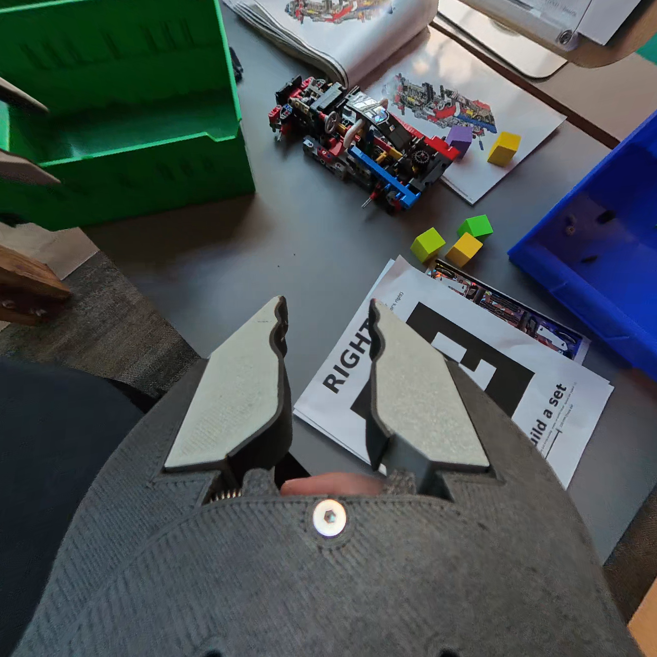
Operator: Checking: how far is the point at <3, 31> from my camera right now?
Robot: 30.9 centimetres
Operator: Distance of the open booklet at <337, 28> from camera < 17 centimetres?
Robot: no
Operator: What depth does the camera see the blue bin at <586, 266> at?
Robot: 33.9 centimetres
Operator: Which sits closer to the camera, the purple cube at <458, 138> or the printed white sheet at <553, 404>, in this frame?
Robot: the printed white sheet
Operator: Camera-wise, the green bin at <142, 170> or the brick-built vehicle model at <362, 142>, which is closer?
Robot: the green bin
